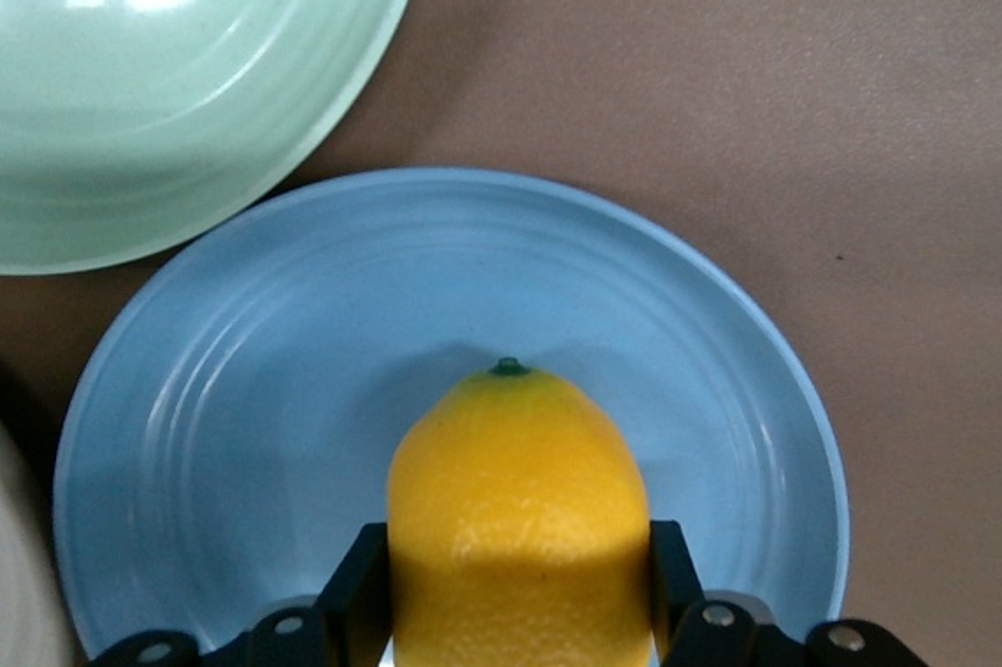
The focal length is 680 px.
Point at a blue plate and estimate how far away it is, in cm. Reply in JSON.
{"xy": [227, 408], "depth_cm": 17.8}
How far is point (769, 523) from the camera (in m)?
0.18
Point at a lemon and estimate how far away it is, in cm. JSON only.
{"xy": [520, 557], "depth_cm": 12.8}
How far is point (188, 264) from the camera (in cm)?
15.4
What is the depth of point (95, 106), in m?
0.16
